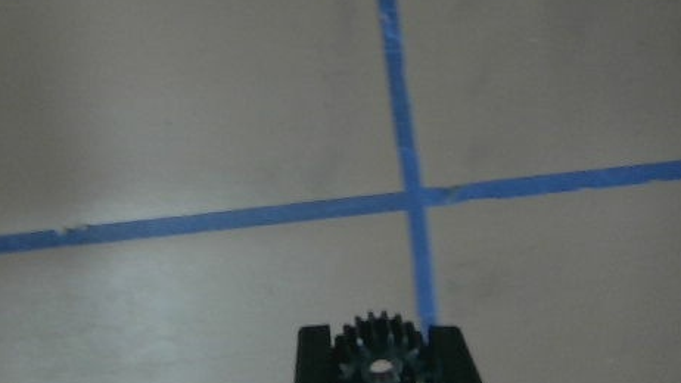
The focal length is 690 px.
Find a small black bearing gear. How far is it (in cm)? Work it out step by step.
Pixel: (376, 351)
Opposite edges: (335, 368), (425, 368)
Size in pixels = 425 - 335 = 90 px
Physical size ≈ 1.8 cm
Distance = focal length · physical size / size in pixels = 690 · 1.8 / 90 = 13.8 cm
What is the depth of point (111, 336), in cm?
34.9
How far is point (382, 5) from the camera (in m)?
0.333
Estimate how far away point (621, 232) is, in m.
0.335
